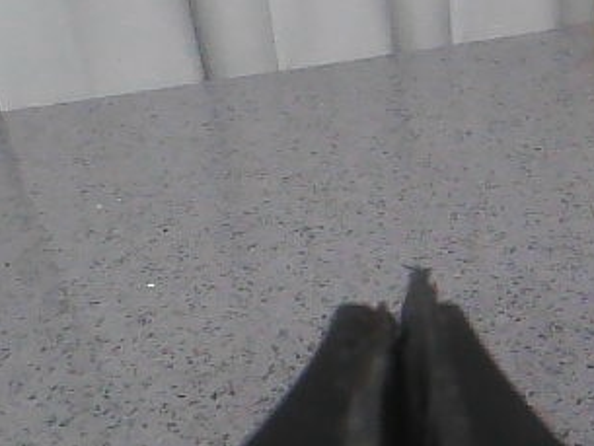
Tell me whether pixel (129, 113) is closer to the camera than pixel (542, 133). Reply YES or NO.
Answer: NO
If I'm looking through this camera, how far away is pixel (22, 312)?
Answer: 0.487 metres
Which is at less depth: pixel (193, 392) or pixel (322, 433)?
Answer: Pixel (322, 433)
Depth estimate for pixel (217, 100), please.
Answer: 0.701 metres
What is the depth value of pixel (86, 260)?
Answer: 0.522 metres
